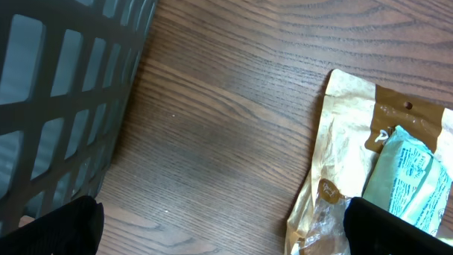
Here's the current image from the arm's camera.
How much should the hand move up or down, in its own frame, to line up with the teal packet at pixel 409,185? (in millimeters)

It's 55 mm down in the gripper's frame.

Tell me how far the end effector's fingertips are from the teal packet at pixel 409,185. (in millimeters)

About 183 mm straight-line.

